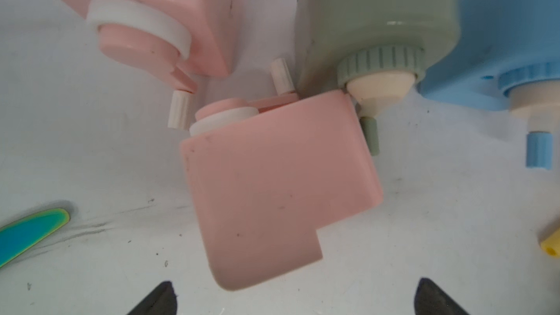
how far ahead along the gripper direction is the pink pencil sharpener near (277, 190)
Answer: 22 millimeters
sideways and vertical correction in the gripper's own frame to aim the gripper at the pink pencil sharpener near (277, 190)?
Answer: left: 3 millimeters / up: 26 millimeters
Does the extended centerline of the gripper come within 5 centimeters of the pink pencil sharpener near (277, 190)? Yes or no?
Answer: yes
